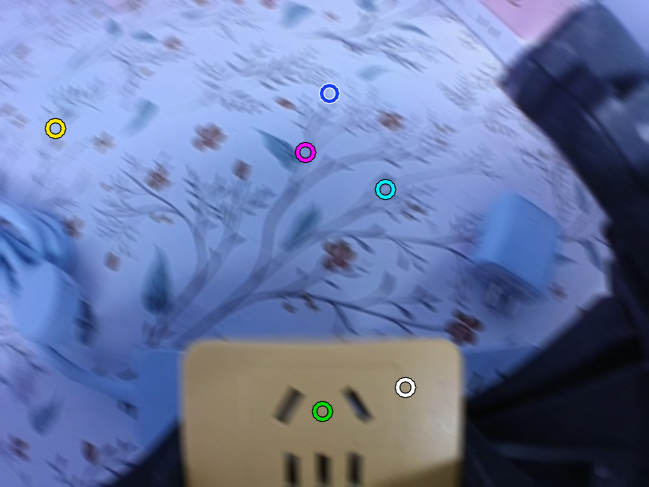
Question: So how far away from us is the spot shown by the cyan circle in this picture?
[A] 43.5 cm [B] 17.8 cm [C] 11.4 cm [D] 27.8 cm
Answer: B

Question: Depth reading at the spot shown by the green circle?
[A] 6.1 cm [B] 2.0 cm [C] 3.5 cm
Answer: A

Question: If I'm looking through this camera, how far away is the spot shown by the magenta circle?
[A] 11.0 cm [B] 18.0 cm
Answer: B

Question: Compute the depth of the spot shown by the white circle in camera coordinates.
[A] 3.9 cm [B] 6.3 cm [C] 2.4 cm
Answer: B

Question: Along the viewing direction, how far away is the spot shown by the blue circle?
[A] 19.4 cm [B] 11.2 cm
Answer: A

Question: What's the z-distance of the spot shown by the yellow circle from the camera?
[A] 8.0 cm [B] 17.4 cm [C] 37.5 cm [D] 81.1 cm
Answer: B

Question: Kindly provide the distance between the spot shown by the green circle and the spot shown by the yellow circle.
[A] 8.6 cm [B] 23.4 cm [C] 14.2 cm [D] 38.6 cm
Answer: B

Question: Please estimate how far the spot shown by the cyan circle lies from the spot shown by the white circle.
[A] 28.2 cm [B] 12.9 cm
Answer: B

